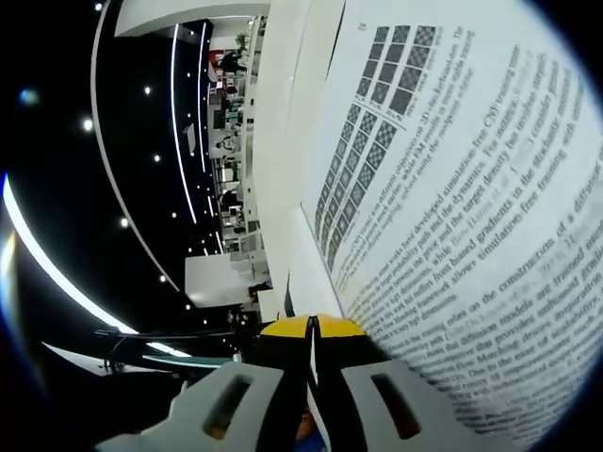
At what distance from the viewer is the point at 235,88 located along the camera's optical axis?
3175mm

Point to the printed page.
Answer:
(471, 188)

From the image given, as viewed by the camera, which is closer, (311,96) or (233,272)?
(311,96)

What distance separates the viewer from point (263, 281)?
4.118 meters

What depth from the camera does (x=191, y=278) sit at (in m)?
3.959

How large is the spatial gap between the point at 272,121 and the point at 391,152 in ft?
1.182

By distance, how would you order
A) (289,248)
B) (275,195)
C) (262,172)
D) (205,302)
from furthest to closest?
(205,302)
(262,172)
(275,195)
(289,248)

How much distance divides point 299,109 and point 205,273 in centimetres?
467.3

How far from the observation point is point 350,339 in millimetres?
84

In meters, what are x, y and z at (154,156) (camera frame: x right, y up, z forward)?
(-3.321, 1.588, 3.103)

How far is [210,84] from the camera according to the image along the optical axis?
3.328 meters

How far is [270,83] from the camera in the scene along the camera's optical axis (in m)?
0.360

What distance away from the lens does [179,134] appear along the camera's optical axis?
4103 mm

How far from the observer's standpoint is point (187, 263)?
419.2 cm

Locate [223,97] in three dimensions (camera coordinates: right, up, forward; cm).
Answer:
(-203.6, 317.0, 363.4)

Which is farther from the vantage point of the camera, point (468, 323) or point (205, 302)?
point (205, 302)

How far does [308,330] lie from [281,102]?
0.330m

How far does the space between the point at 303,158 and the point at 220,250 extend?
5.992m
